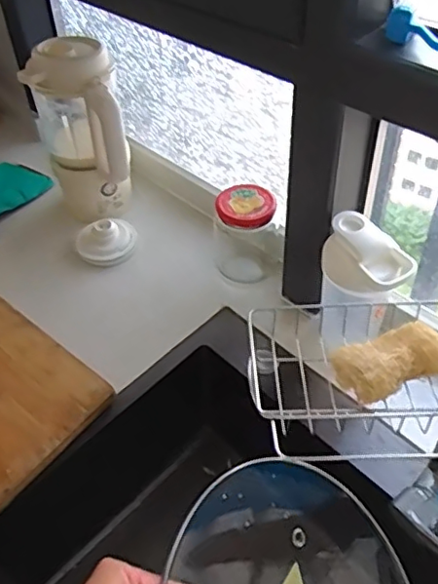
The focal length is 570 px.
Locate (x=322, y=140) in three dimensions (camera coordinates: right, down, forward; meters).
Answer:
(0.115, -0.168, 0.627)

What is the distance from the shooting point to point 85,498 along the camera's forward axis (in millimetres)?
802

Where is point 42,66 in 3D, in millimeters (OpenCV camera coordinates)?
(-243, -308, 739)

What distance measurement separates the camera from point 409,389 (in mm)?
507

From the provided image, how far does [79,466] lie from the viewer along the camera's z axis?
799 mm

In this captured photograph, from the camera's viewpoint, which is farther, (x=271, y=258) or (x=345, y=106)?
(x=271, y=258)

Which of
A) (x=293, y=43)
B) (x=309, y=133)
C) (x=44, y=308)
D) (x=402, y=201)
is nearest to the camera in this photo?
(x=293, y=43)

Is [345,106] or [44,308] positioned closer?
[345,106]

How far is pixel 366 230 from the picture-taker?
0.650 meters

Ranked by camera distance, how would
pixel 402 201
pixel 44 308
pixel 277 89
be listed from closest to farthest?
1. pixel 277 89
2. pixel 44 308
3. pixel 402 201

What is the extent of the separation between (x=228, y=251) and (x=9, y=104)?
656mm

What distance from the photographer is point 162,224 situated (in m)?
0.907

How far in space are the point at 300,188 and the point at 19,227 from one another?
0.485m

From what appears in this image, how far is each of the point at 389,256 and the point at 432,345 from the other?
0.546 ft

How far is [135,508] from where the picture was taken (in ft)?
2.723

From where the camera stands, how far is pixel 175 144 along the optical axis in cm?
94.7

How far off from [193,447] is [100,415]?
203mm

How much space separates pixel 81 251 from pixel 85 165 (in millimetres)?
131

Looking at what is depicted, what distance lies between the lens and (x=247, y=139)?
2.689ft

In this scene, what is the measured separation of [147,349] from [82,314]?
0.391 ft

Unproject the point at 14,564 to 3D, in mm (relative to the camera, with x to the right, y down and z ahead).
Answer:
(-255, 332, 749)

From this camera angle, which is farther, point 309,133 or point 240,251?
point 240,251

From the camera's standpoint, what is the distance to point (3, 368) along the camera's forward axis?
736mm
